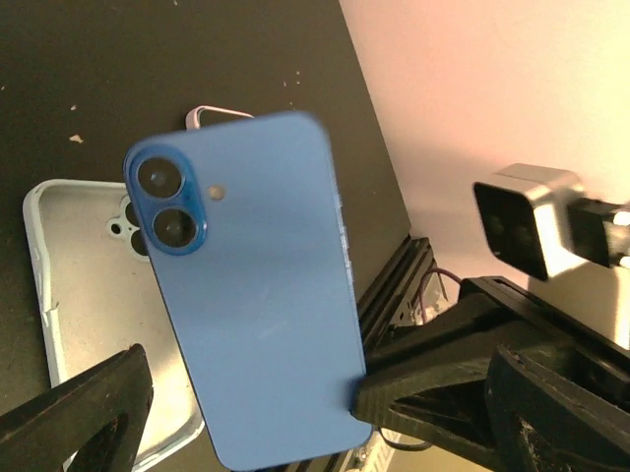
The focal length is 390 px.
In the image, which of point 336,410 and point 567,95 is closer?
point 336,410

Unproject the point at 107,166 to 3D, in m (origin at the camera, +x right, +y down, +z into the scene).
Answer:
(-0.120, -0.042, 0.221)

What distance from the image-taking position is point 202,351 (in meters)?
0.14

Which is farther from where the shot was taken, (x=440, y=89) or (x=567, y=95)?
(x=440, y=89)

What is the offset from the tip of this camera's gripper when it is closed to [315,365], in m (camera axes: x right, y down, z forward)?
(-0.001, 0.017, 0.057)

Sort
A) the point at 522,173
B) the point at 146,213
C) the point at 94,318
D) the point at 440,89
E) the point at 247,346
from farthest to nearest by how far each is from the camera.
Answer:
the point at 440,89 > the point at 94,318 > the point at 522,173 > the point at 247,346 > the point at 146,213

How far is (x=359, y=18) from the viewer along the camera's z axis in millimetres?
651

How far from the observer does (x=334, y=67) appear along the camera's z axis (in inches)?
20.59

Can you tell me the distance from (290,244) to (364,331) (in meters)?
0.33

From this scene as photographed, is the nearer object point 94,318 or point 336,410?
point 336,410

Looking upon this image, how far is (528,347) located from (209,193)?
0.13 metres

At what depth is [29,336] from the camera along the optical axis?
0.17 meters

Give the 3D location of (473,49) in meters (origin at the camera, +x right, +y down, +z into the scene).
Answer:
(0.245, -0.294, 0.595)

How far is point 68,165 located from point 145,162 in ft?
0.38

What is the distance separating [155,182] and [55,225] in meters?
0.10

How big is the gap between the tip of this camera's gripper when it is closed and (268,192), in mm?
62

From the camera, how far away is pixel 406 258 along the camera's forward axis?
2.040 feet

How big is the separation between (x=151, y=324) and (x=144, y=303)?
13 millimetres

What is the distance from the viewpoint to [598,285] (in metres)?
0.16

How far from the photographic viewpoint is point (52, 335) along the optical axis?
0.17 metres

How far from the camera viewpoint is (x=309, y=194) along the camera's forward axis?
0.436 feet

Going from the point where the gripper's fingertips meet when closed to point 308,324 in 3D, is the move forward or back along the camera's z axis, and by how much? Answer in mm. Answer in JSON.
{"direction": "forward", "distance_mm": 51}

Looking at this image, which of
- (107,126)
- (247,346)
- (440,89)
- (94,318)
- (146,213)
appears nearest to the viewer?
(146,213)

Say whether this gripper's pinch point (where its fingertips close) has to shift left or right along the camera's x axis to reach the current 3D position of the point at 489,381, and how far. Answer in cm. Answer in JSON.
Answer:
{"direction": "right", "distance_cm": 4.2}

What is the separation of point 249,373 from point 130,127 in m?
0.17

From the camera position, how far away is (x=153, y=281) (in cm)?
23.0

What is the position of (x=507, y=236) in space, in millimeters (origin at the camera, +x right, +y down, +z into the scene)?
(84, -1, 169)
